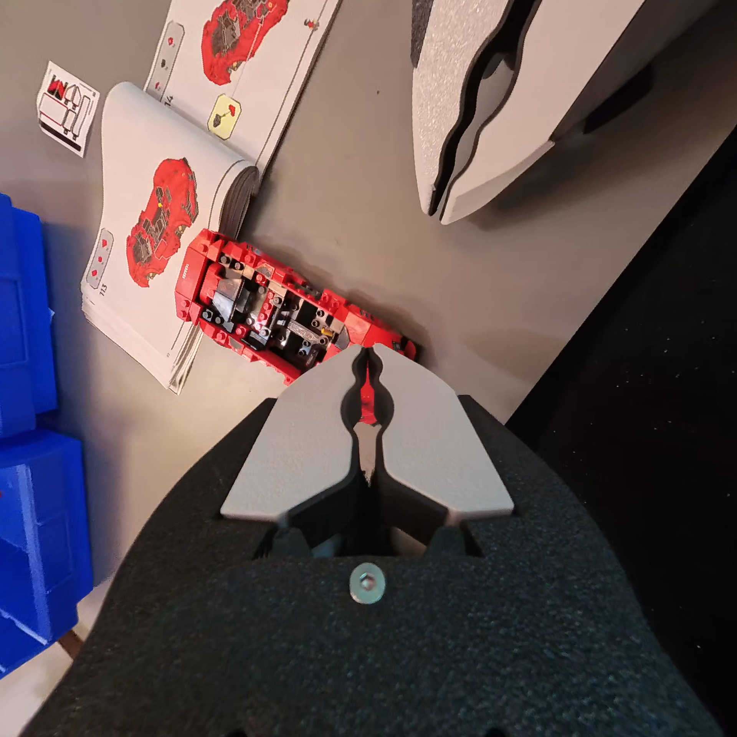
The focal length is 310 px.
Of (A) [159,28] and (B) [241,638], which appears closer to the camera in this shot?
(B) [241,638]

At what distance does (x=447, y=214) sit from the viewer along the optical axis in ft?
0.50

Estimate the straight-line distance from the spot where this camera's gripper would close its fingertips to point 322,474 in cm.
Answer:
8.0

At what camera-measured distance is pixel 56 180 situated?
0.28m

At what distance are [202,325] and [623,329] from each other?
0.26 metres

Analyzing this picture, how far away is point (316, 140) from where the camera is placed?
0.657 feet

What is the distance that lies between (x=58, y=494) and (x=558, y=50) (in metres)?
0.46

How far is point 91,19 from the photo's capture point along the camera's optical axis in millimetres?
243

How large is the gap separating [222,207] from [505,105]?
0.17 m

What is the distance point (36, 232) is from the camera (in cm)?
27.9

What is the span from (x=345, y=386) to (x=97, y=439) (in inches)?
13.71

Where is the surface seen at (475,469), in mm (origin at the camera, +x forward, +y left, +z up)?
(73, -25, -24)

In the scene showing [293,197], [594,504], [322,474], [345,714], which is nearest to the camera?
[345,714]

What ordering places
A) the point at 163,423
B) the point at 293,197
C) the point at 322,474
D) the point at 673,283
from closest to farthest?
the point at 322,474 → the point at 673,283 → the point at 293,197 → the point at 163,423

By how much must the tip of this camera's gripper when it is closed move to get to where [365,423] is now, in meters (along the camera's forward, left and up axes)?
(0.073, 0.002, -0.047)

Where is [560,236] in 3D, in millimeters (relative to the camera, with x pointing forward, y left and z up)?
(165, -102, 71)

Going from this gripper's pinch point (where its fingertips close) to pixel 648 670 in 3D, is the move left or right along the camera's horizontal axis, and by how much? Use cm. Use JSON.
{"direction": "right", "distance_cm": 4.0}

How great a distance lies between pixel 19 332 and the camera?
271mm

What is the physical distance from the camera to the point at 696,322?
0.15 m

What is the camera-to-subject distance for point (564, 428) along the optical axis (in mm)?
177

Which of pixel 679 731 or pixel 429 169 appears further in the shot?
pixel 429 169

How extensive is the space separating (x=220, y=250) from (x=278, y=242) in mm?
39

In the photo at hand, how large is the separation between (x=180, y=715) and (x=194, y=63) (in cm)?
33.1

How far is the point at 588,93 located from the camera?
10.1 centimetres

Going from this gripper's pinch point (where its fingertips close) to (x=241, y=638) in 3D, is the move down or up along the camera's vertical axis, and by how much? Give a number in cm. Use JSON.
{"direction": "down", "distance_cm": 4.7}

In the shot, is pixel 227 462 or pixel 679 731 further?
pixel 227 462

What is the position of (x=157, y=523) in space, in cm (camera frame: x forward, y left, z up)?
(6.3, 4.3, -3.1)
